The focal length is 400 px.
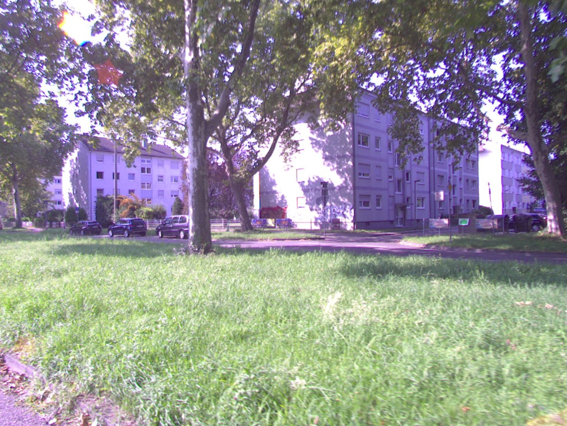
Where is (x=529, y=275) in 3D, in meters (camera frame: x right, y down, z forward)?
(4.33, 1.06, 7.23)

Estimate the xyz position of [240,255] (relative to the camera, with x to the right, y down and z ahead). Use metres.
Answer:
(-1.21, 1.16, 11.46)

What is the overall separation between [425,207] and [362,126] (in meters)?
15.0

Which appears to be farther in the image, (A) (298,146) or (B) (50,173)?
(B) (50,173)

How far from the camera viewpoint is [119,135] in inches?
1314

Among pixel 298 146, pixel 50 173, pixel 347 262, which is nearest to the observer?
pixel 347 262

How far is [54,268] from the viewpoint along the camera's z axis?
8.37m

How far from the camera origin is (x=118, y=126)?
29.5 metres

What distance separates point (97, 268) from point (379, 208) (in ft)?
110

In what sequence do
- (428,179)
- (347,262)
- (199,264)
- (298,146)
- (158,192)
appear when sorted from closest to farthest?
(347,262) → (199,264) → (298,146) → (428,179) → (158,192)

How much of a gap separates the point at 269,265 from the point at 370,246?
1207 cm

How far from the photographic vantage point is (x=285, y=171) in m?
33.5

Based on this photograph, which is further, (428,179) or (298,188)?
(428,179)

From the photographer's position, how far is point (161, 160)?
75460 mm

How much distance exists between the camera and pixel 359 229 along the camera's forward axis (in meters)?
36.5

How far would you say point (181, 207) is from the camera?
45.3 m

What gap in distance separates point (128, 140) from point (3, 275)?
29108 millimetres

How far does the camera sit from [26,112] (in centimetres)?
1577

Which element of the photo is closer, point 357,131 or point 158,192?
point 357,131

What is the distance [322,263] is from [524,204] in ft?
281

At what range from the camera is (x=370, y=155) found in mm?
38093

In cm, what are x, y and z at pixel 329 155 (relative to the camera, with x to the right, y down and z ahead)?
(423, -521, 3742)

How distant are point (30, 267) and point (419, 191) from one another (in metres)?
42.5
